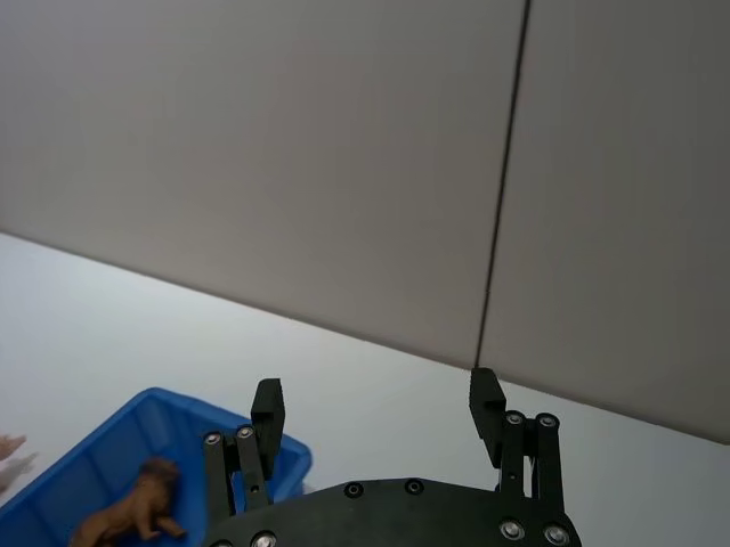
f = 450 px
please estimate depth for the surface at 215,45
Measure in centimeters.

49.2

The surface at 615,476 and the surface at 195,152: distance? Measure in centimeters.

58.9

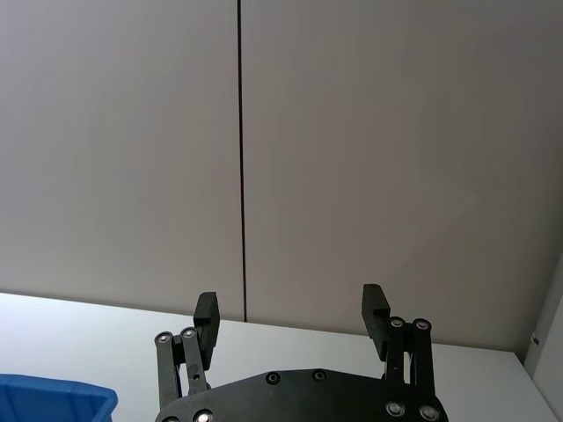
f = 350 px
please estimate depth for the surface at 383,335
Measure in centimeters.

14.7

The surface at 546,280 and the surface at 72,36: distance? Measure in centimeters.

73.8

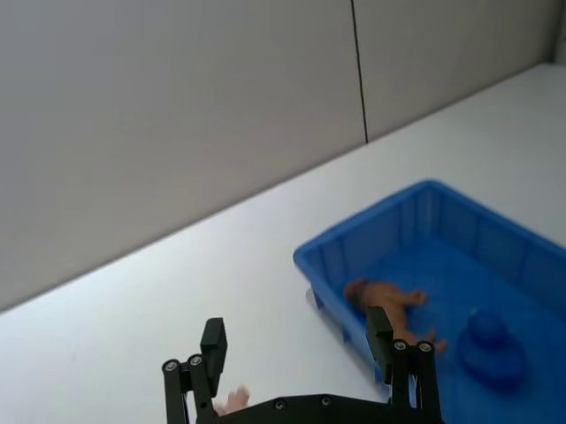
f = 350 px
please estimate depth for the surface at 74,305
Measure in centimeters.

44.1

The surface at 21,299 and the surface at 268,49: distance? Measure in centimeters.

48.7

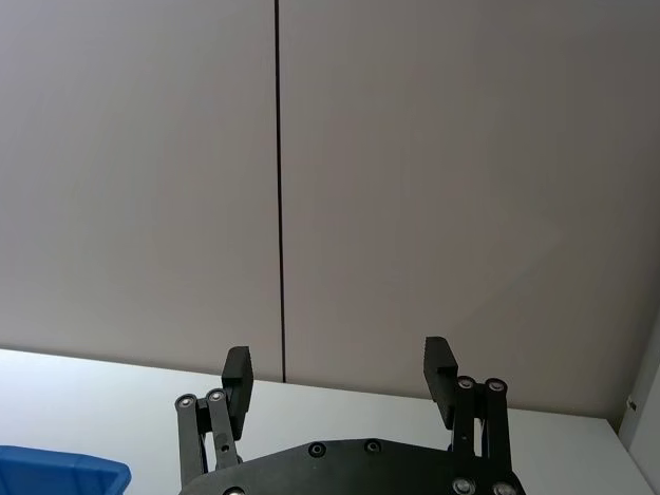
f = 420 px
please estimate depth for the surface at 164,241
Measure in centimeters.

54.3

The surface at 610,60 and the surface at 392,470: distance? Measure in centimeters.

44.9

